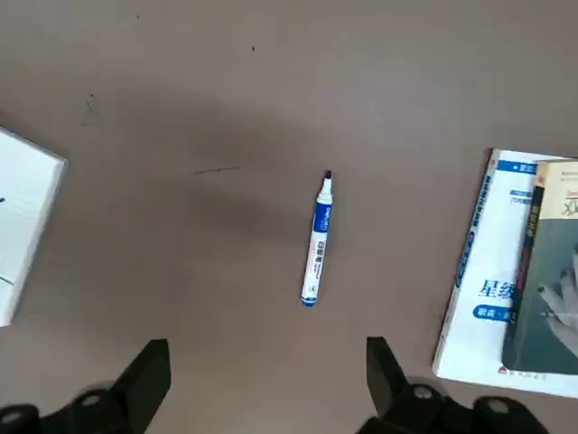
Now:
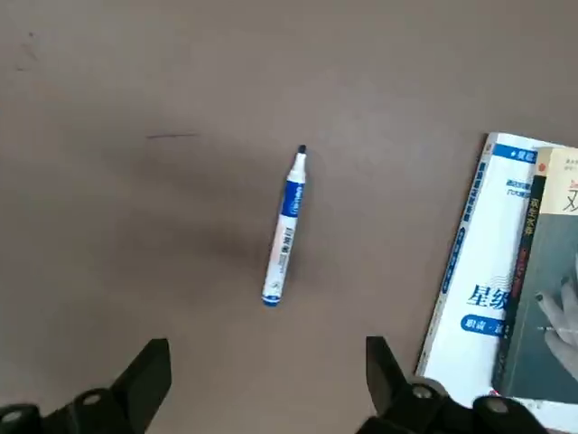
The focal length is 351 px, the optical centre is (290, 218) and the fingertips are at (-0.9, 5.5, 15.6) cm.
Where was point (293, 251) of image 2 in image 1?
[326, 260]
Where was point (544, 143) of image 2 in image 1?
[543, 156]
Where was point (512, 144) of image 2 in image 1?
[514, 159]
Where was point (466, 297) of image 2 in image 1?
[477, 290]
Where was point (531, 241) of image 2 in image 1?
[532, 242]
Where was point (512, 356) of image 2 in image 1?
[518, 339]
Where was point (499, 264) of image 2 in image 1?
[505, 261]
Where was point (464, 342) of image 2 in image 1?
[476, 327]
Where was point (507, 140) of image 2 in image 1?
[509, 156]
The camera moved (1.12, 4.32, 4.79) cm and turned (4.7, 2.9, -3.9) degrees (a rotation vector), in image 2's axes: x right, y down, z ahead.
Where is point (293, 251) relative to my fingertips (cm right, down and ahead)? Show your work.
Same point in image 1: (326, 260)
Lens distortion: small
With the camera's turn undone = (326, 260) rotated by (-4.7, -2.9, 3.9) degrees = (305, 291)
Disparity in y = 291 − 251 = 40 px
Pixels from centre = 291 − 218 = 73 px
Depth = (focal length × move down − pixels from centre × move ahead) / disparity = (351 × 4.32 − 73 × 4.79) / 40 = (1516.32 − 349.67) / 40 = 1166.65 / 40 = 29.2 cm
Right of the camera = (x − centre x) × depth / focal length = (293 − 290) × 29.2 / 351 = 0.2 cm
Down from the camera = (y − centre y) × depth / focal length = (251 − 218) × 29.2 / 351 = 2.7 cm
From the fingertips = (right, down, depth) − fingertips = (0.2, 2.7, 29.2) − (-0.9, 5.5, 15.6) = (1.1, -2.8, 13.6) cm
Between the fingers? no
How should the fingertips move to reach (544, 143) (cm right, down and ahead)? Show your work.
Same point in image 1: (543, 156)
Lens distortion: small
With the camera's turn undone = (543, 156) rotated by (-4.7, -2.9, 3.9) degrees = (517, 203)
Disparity in y = 203 − 143 = 60 px
Pixels from centre = 203 − 218 = -15 px
Depth = (focal length × move down − pixels from centre × move ahead) / disparity = (351 × 4.32 − (-15) × 4.79) / 60 = (1516.32 − (-71.85)) / 60 = 1588.17 / 60 = 26.5 cm
Right of the camera ≈ 19.4 cm
Down from the camera ≈ -5.8 cm
From the fingertips = (right, down, depth) − fingertips = (19.4, -5.8, 26.5) − (-0.9, 5.5, 15.6) = (20.3, -11.3, 10.9) cm
Between the fingers? no
